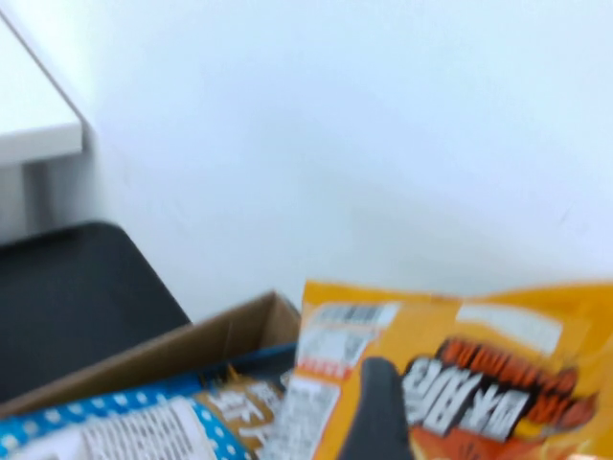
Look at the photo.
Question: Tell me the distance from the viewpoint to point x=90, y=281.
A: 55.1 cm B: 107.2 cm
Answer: A

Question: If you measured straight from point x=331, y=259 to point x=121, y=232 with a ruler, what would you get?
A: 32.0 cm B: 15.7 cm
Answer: A

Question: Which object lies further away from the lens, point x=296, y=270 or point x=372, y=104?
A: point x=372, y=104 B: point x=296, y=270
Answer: B

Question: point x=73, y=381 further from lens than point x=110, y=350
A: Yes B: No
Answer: B

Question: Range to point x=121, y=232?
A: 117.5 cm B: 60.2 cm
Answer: B

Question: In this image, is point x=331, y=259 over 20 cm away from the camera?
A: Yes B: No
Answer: A

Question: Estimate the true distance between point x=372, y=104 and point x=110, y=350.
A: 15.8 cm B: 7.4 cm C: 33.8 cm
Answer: C

